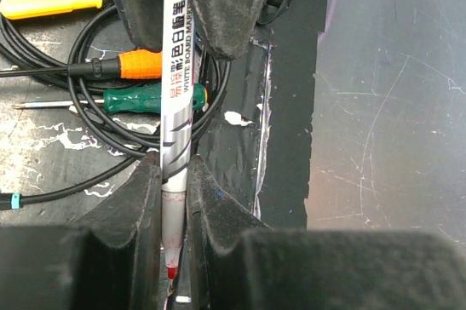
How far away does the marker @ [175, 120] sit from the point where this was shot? approximately 4.6 inches
